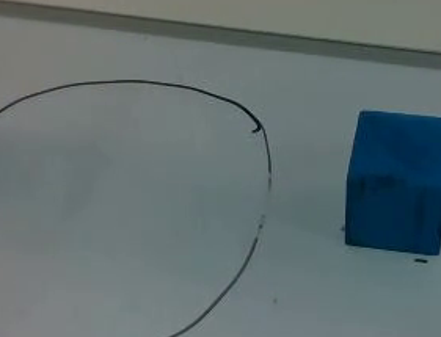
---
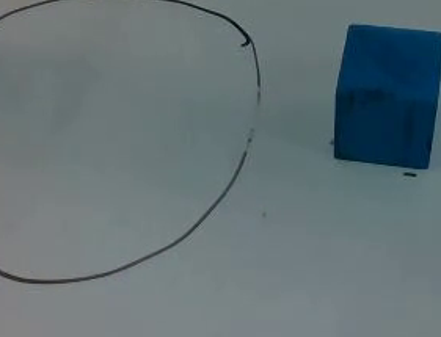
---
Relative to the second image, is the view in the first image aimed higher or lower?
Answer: higher
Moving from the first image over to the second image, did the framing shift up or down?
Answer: down
